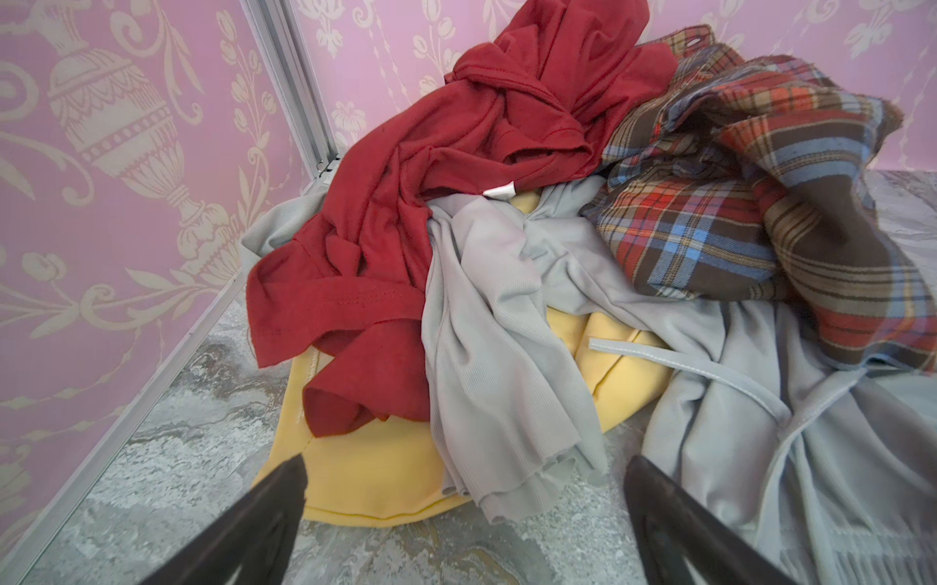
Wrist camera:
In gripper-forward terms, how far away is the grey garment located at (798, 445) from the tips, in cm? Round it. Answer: 5 centimetres
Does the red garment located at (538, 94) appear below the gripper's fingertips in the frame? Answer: no
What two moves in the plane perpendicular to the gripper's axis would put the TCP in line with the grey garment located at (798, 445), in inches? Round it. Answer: 6 inches right; 2 inches down
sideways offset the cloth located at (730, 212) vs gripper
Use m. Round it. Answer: 0.17 metres right
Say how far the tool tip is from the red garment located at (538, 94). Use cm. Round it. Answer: 27 centimetres
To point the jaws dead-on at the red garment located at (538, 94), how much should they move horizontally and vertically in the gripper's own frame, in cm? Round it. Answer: 6 centimetres right; 10 centimetres up
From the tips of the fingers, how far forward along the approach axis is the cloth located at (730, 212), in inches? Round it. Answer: 6 inches
